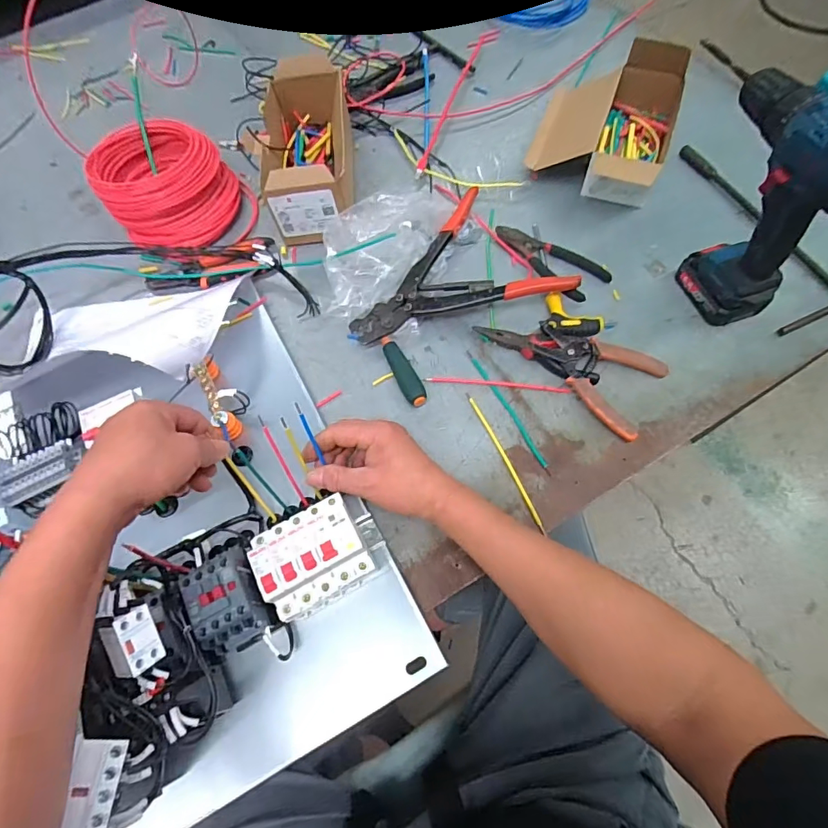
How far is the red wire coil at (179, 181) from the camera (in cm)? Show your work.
Edges: (88, 184), (242, 184)
Actual size across the view ~ 21.6 cm
Size in the image = 242 - 88 = 154 px
Focal length ~ 470 px
Distance from the camera = focal length * actual size / size in the image = 470 * 21.6 / 154 = 65.9 cm
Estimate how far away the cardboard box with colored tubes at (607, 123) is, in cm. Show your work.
Edges: (654, 39), (582, 196)
Actual size across the view ~ 23.6 cm
Size in the image = sqrt((654 - 582)**2 + (196 - 39)**2) = 173 px
Distance from the camera = focal length * actual size / size in the image = 470 * 23.6 / 173 = 64.1 cm
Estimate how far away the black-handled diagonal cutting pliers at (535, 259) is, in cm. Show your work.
Edges: (500, 225), (607, 283)
Actual size across the view ~ 15.8 cm
Size in the image = sqrt((607 - 500)**2 + (283 - 225)**2) = 122 px
Distance from the camera = focal length * actual size / size in the image = 470 * 15.8 / 122 = 60.9 cm
